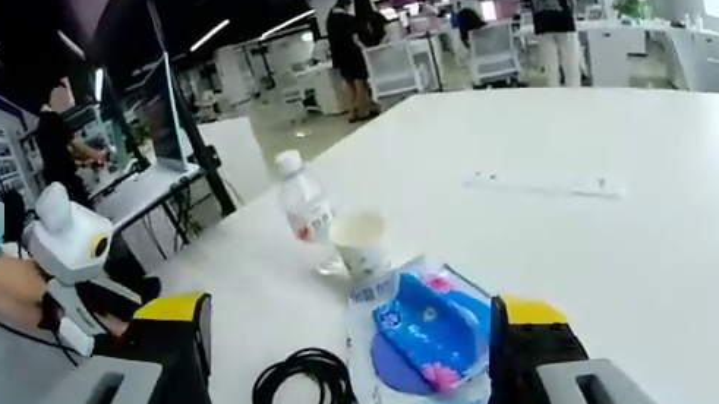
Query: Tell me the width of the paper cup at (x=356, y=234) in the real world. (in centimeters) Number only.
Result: 4.9
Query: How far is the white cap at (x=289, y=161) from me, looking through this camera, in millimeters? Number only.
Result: 372
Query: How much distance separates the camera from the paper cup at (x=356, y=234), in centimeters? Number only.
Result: 35.8
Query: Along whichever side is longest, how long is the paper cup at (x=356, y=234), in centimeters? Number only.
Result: 8.4
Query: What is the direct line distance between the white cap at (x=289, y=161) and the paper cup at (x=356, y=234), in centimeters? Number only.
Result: 12.0
